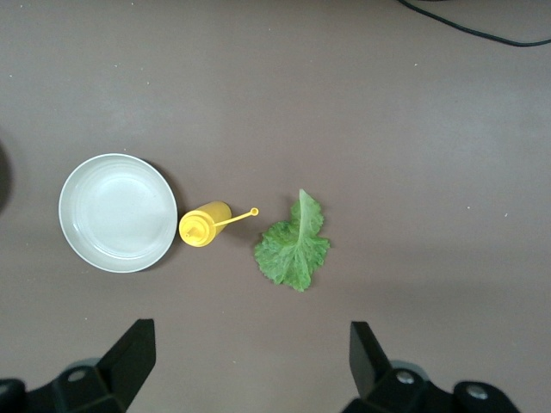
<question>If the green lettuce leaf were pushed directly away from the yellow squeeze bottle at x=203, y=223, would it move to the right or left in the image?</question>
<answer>Right</answer>
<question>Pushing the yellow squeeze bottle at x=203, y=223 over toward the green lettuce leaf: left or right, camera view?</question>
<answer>Right</answer>
